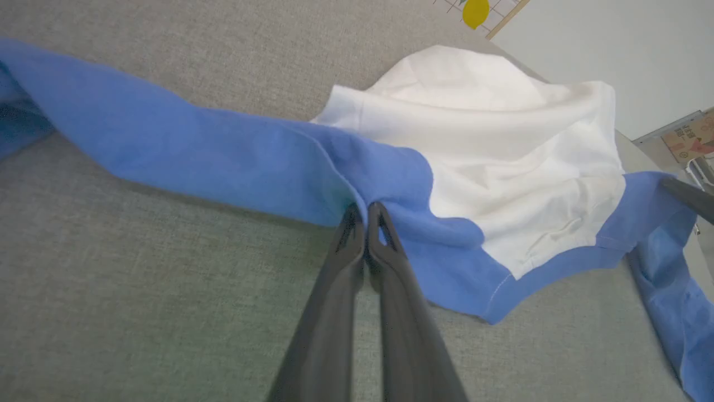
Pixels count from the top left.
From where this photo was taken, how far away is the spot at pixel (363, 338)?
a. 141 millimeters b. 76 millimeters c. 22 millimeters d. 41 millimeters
a
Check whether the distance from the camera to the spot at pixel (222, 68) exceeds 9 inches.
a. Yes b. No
b
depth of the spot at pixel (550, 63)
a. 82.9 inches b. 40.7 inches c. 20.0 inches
b
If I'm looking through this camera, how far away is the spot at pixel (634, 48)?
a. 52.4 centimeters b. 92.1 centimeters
b
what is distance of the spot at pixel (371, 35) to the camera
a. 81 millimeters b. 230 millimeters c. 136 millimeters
b
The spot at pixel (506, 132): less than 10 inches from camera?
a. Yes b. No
a
